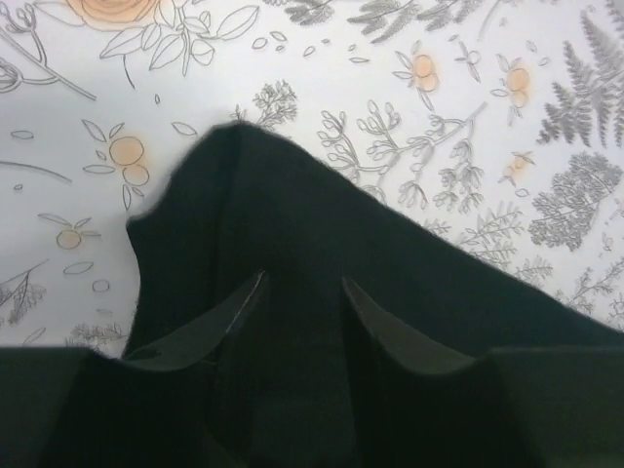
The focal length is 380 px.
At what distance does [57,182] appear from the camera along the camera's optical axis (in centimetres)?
14.6

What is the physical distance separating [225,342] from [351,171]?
11.9cm

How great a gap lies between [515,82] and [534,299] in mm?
126

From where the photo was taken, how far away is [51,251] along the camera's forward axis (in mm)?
150

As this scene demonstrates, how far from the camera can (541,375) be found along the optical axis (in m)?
0.032

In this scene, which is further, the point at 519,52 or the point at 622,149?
the point at 622,149

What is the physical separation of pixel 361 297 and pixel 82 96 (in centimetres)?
12.6

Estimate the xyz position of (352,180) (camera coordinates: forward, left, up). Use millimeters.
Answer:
(182, -23, 27)

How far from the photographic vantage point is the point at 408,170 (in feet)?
0.622

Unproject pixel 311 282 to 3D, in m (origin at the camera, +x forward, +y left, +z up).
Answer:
(0.179, -0.003, -0.021)

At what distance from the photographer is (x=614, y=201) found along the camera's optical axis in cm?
23.9

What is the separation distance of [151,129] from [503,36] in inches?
6.89

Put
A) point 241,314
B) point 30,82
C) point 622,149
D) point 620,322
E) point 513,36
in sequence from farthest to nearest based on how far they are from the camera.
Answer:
1. point 620,322
2. point 622,149
3. point 513,36
4. point 30,82
5. point 241,314

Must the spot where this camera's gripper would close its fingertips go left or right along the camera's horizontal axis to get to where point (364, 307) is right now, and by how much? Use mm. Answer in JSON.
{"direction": "right", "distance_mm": 18}

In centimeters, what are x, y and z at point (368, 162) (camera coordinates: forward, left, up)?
(18.2, -3.0, 3.6)

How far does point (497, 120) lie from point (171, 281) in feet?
0.594

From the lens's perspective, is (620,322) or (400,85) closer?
(400,85)

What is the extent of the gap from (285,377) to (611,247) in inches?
8.95

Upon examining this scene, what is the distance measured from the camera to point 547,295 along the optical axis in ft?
0.767

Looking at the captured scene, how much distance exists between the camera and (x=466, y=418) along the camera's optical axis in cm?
4.3

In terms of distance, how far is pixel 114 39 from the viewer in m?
0.141

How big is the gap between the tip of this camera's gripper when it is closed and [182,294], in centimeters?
5.4

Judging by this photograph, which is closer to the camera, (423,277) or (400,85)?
(400,85)

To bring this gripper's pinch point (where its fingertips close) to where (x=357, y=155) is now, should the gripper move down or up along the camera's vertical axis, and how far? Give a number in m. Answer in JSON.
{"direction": "up", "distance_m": 0.057}

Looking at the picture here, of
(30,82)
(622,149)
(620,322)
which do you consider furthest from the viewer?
(620,322)

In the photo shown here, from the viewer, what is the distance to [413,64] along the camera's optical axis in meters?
0.179

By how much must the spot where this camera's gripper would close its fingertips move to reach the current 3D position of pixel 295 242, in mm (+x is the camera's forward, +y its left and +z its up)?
(22, 2, 16)
